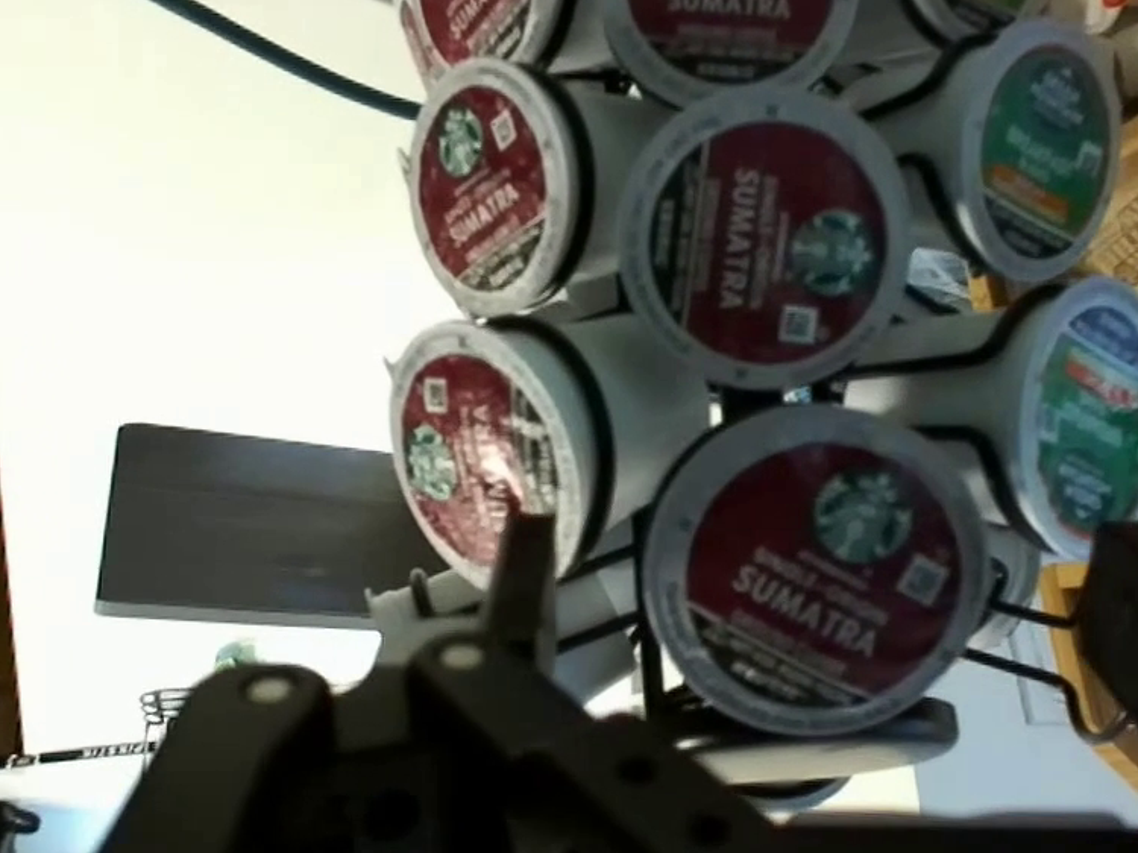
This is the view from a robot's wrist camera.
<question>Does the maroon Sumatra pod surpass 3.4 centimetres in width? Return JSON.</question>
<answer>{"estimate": true}</answer>
